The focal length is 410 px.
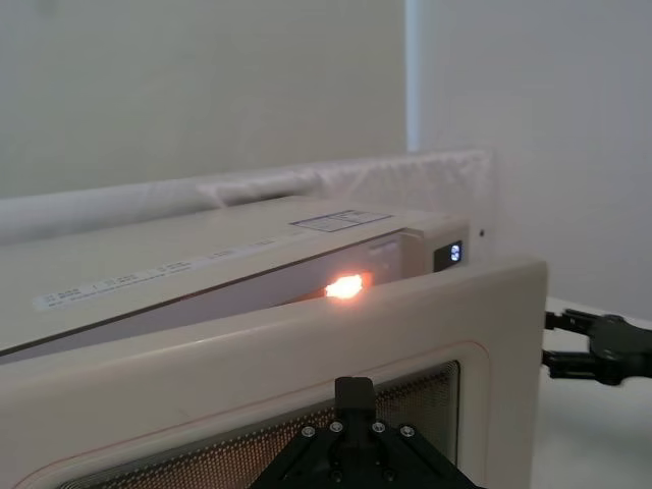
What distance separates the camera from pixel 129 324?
0.204 meters

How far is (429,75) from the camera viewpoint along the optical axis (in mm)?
1033

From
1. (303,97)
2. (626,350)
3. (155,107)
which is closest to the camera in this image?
(626,350)

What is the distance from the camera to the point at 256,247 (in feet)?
1.074

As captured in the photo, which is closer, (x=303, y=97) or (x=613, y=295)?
(x=303, y=97)

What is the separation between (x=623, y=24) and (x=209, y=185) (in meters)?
0.836

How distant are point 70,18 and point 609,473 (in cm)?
79.8

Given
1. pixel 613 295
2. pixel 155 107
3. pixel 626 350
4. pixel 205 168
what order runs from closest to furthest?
pixel 626 350 < pixel 155 107 < pixel 205 168 < pixel 613 295

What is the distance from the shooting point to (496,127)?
967 mm

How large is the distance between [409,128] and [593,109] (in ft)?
1.326

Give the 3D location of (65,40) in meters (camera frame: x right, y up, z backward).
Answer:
(-0.326, 0.253, -0.495)

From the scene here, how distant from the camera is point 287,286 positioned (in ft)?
0.944

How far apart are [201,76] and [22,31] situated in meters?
0.225

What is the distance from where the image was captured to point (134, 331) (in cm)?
20.6

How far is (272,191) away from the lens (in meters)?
0.589

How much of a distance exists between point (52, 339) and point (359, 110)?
81.3cm

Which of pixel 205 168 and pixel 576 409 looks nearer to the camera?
pixel 576 409

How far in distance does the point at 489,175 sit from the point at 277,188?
0.629 meters

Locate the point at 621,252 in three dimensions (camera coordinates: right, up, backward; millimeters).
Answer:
(626, -16, -857)

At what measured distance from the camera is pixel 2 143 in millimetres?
468

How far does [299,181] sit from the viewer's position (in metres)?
0.619

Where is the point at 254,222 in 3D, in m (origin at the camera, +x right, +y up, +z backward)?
(-0.080, 0.023, -0.429)
